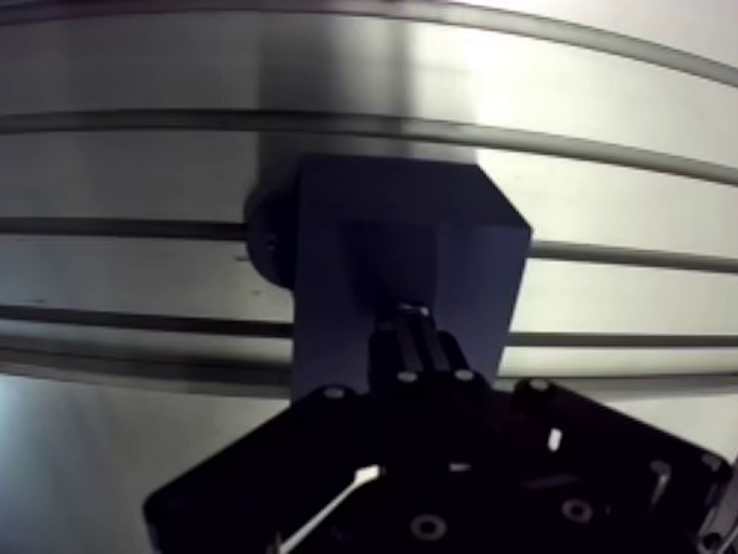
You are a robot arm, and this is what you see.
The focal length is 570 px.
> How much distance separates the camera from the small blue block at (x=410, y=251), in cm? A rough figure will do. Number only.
17
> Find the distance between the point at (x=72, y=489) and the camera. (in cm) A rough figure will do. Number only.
30
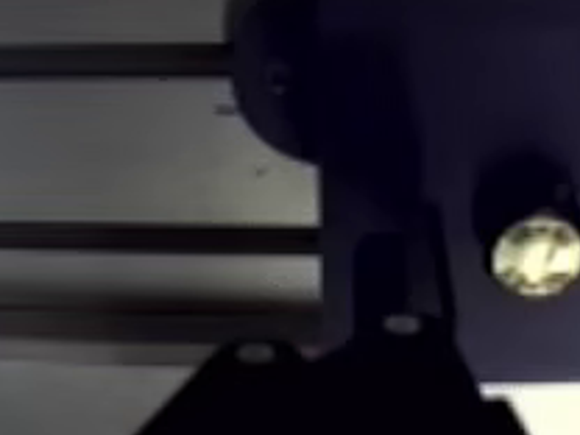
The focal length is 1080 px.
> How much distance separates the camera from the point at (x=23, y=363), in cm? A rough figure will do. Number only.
29
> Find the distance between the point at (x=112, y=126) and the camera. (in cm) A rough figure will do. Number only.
26
